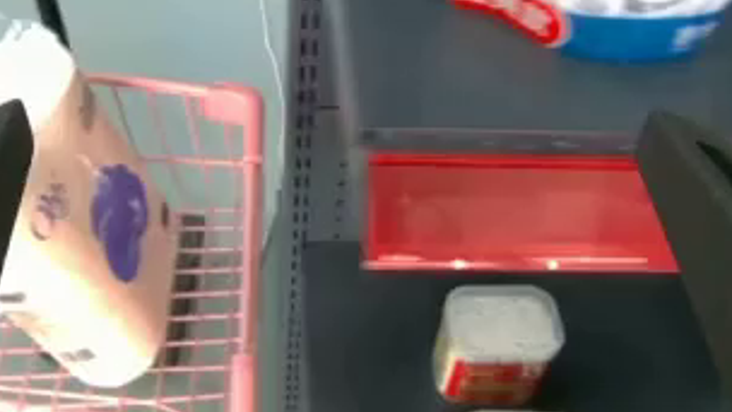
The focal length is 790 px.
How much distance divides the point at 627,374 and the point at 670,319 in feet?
0.258

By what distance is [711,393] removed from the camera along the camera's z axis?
70.2 cm

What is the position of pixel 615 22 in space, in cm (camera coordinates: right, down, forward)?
(8.8, -6.6, 28.9)

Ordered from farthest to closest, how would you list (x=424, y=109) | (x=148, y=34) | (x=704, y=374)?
(x=148, y=34) > (x=704, y=374) > (x=424, y=109)

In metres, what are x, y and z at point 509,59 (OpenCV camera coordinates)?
(0.052, -0.054, 0.295)

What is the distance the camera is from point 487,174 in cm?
27.6

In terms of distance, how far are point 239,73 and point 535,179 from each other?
144.9 cm

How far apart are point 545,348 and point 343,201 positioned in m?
0.223

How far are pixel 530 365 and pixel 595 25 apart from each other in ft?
1.278

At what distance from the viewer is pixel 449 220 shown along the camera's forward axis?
0.905 ft

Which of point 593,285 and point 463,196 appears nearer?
point 463,196

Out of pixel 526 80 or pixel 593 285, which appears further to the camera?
pixel 593 285

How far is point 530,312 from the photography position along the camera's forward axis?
643mm

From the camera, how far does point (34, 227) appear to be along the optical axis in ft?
1.477

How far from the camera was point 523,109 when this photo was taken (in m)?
0.278

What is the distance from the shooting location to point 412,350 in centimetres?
69.9

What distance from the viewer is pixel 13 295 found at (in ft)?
1.533
